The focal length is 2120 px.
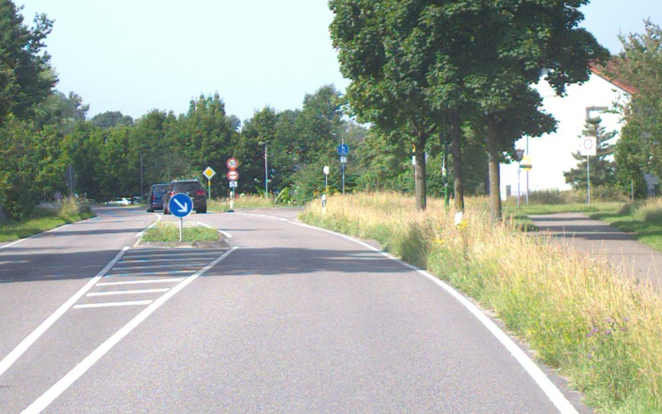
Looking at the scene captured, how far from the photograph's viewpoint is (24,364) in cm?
1773

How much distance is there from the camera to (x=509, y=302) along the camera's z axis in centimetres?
2675

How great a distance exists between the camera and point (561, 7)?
5263 centimetres

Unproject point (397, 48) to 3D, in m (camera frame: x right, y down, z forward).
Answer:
(1.66, -3.93, 53.20)

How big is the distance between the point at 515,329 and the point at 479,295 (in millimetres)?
6580

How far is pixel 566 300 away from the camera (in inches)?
873

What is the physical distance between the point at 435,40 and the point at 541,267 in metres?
28.1

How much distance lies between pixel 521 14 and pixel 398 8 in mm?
3383

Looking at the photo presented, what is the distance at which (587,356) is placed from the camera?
17.2 metres

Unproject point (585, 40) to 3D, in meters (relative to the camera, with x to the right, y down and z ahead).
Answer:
(6.26, -4.07, 52.46)

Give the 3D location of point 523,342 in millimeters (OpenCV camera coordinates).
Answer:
(1885, 1319, 20840)

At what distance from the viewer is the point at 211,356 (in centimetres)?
1864

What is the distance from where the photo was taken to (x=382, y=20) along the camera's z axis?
53539mm

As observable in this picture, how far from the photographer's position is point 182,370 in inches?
681

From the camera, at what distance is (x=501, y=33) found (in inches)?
2033
